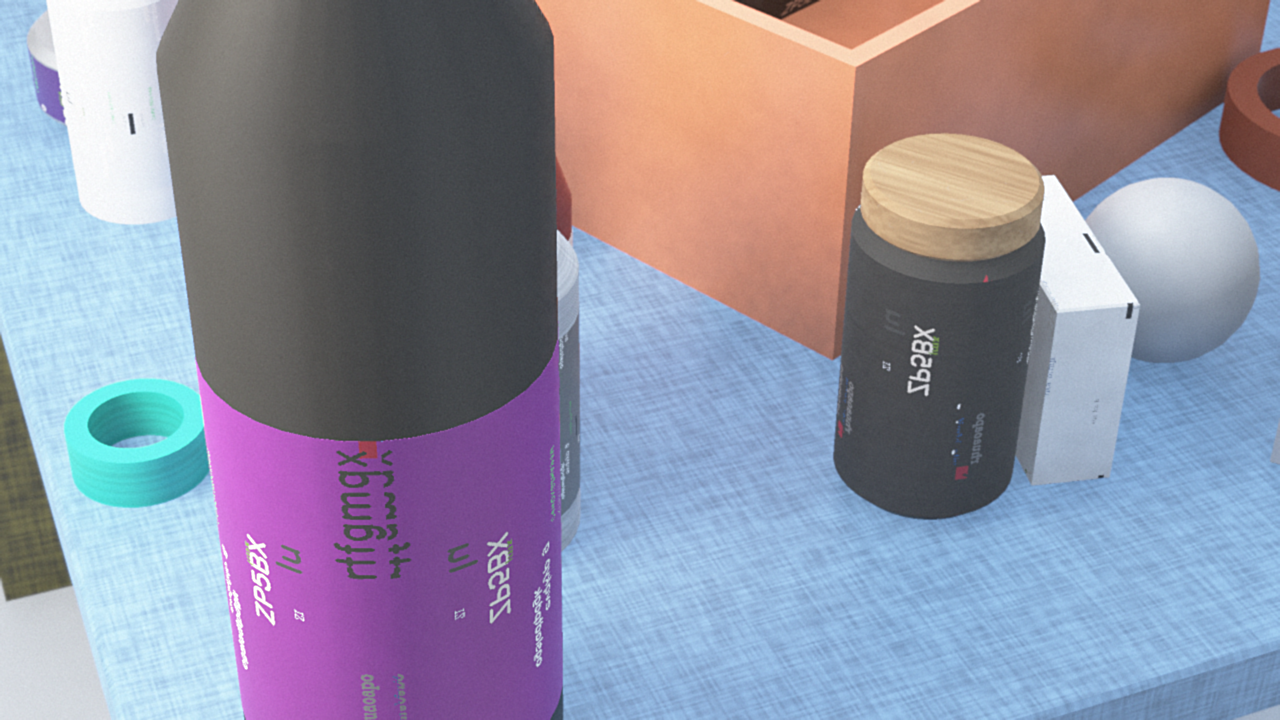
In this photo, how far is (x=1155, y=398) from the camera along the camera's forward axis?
0.763m

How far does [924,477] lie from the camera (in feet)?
2.259

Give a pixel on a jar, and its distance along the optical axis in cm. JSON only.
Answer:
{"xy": [938, 324], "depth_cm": 65.4}

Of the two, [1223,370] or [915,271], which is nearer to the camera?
[915,271]

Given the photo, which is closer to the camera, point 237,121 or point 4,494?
point 237,121

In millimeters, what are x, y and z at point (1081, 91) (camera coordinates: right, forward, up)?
(173, 838, 105)

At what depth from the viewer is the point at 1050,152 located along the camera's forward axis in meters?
0.840

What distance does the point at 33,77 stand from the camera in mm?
916

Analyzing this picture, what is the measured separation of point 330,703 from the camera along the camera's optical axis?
534 mm

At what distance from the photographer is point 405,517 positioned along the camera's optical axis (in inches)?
19.61

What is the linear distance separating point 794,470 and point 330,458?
270 millimetres

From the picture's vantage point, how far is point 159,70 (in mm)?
463

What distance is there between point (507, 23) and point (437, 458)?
102mm

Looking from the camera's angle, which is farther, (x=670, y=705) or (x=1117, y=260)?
(x=1117, y=260)

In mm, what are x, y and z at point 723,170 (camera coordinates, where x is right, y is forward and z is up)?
(30, 777, 69)

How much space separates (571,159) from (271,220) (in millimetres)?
390

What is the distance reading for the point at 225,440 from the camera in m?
0.504

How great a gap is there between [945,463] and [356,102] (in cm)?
30.4
